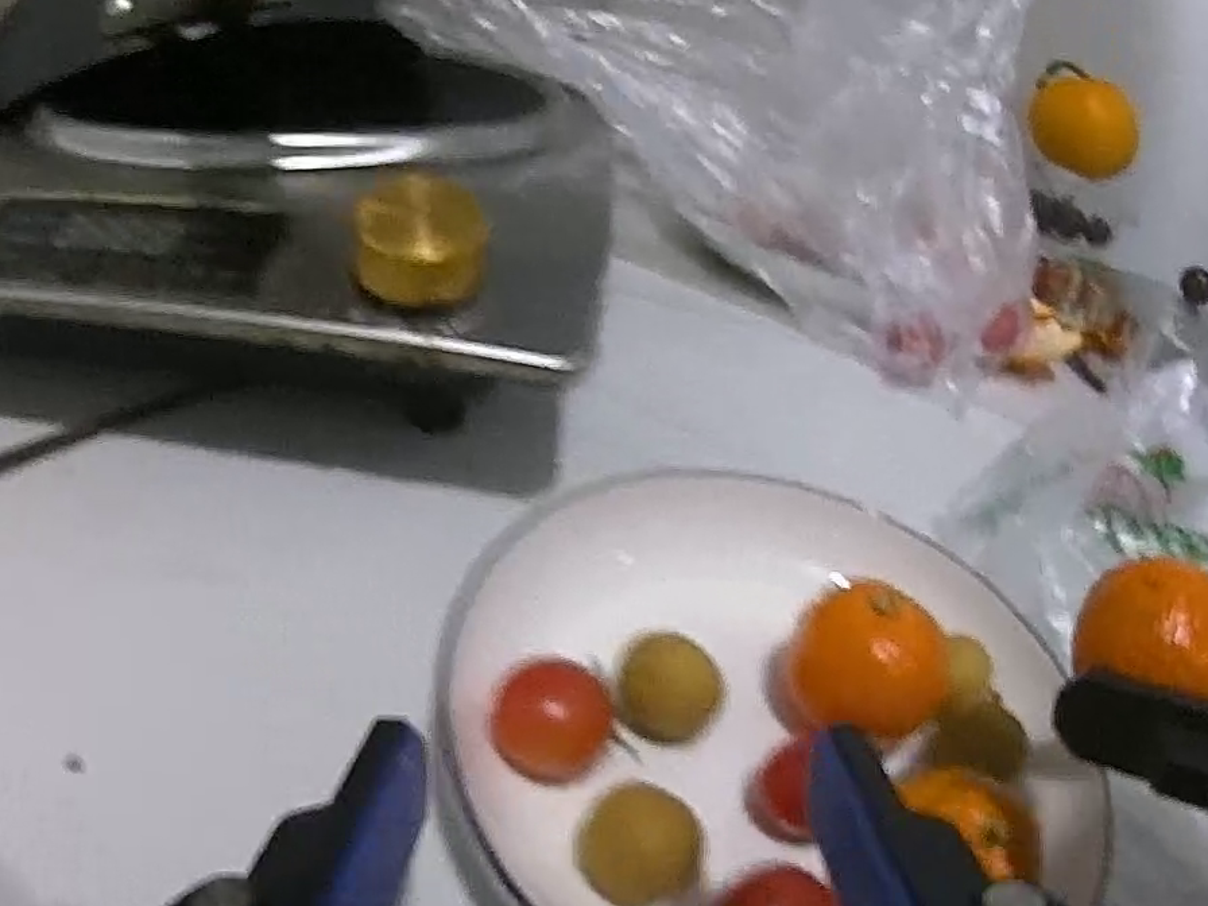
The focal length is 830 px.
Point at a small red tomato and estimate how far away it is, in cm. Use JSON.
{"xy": [550, 724], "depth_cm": 17.8}
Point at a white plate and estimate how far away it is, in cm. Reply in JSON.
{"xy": [723, 560], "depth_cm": 25.0}
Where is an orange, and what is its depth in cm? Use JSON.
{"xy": [1157, 620], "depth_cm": 12.9}
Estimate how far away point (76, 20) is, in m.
0.28
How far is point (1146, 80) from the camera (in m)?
0.59
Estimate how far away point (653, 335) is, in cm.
39.5
